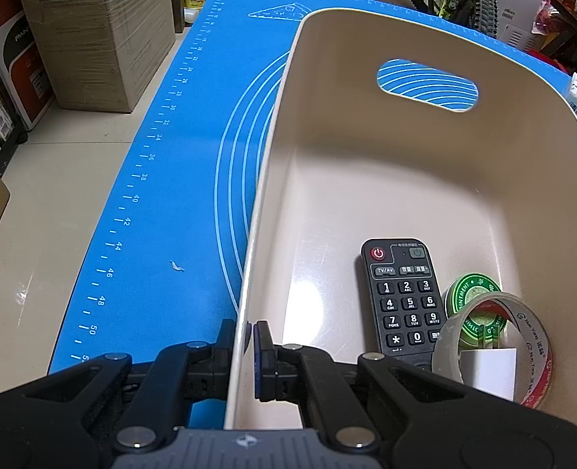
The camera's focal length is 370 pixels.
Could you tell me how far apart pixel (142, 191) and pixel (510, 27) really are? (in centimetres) 154.7 cm
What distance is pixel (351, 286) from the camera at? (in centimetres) 23.4 cm
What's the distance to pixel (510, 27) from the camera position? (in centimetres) 112.4 cm
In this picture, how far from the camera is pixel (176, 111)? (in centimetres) 29.7 cm
